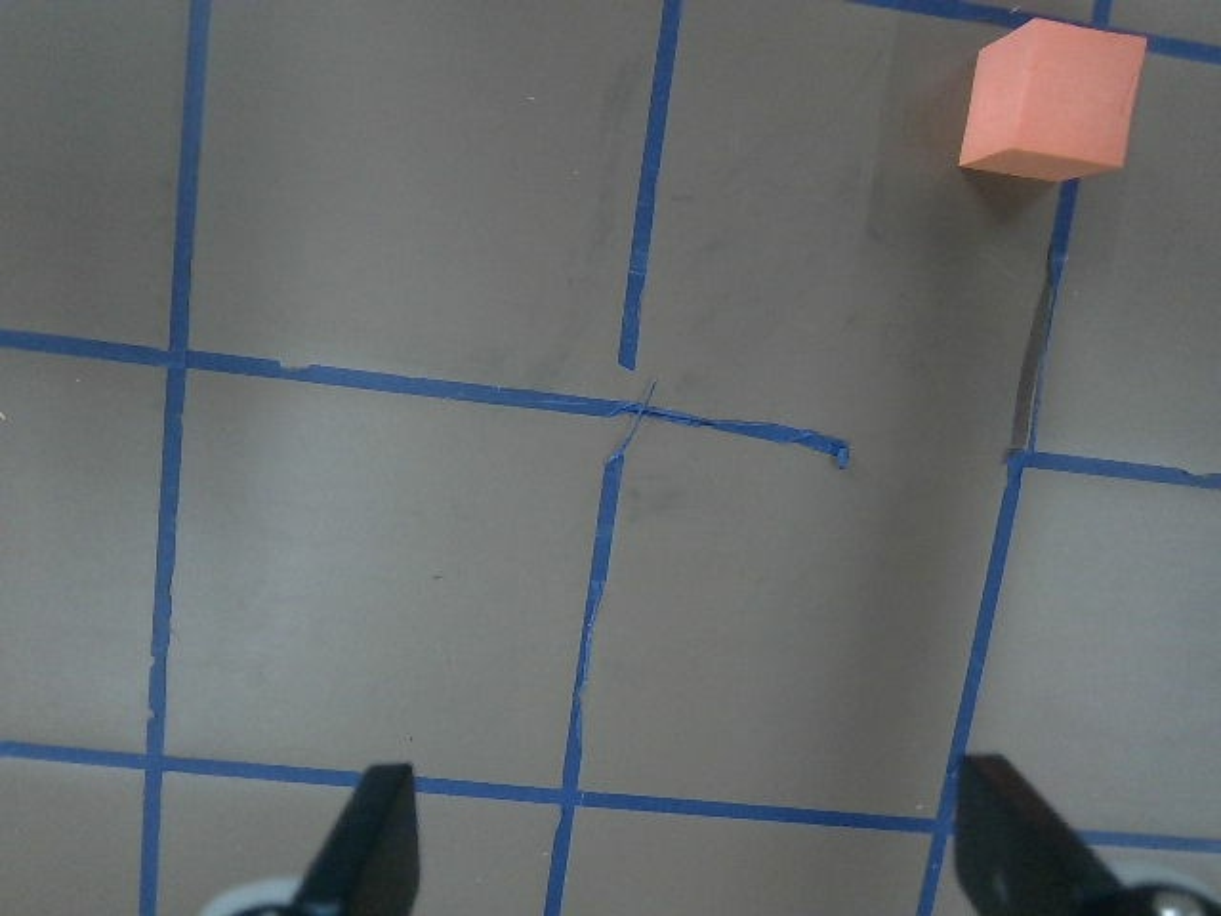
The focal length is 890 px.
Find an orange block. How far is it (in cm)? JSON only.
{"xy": [1054, 94], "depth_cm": 43.0}
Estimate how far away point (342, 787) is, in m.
0.529
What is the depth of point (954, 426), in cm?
51.5
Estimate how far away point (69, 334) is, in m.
0.476
